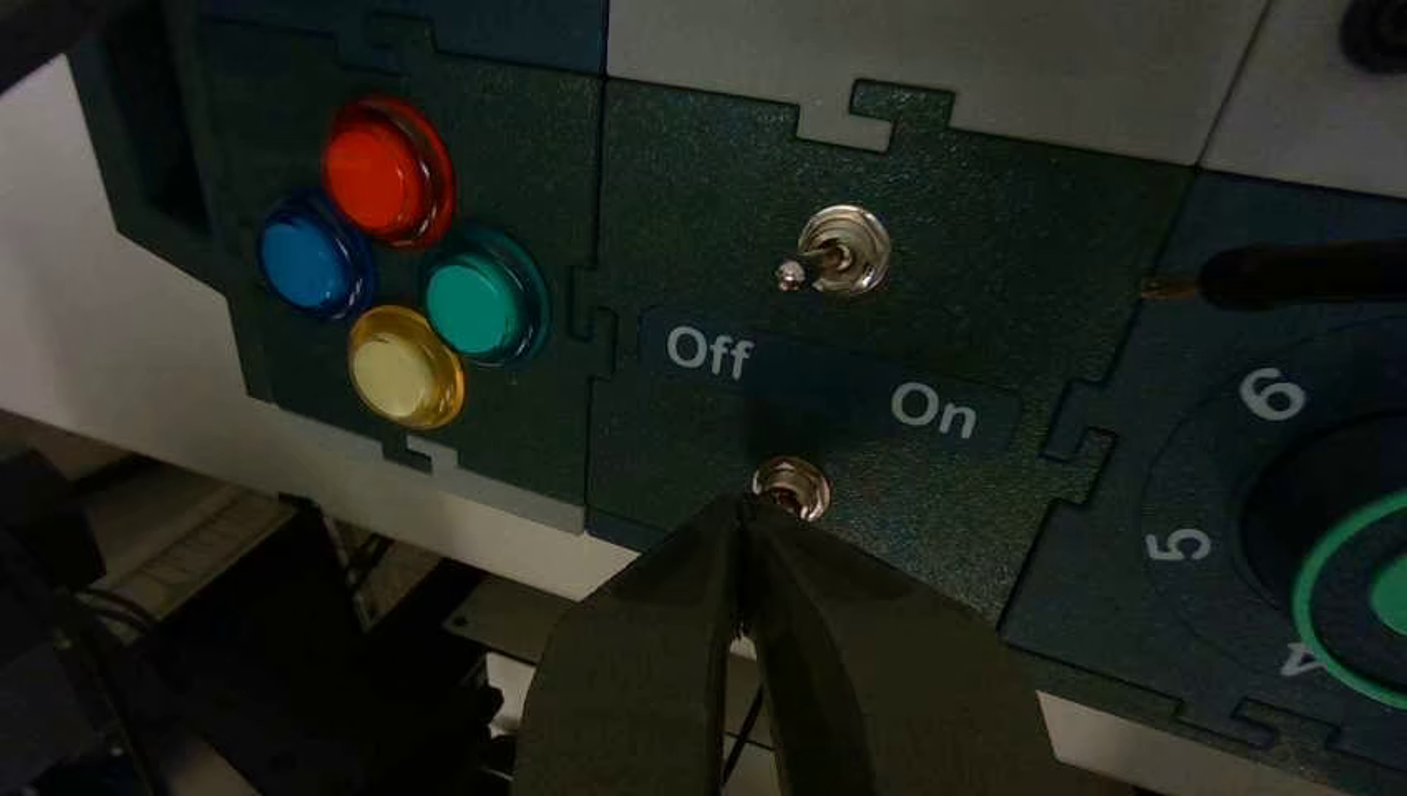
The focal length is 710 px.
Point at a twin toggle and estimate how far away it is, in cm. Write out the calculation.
Pixel: (843, 252)
Opposite edges: (797, 246), (890, 253)
Apparent span = √((890 − 797)² + (253 − 246)²) = 93 px
Actual span ≈ 1.7 cm
Distance from the camera = focal length × actual span / apparent span = 710 × 1.7 / 93 = 13.0 cm
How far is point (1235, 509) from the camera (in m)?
0.127
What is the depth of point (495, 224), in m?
0.158
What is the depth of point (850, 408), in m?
0.147
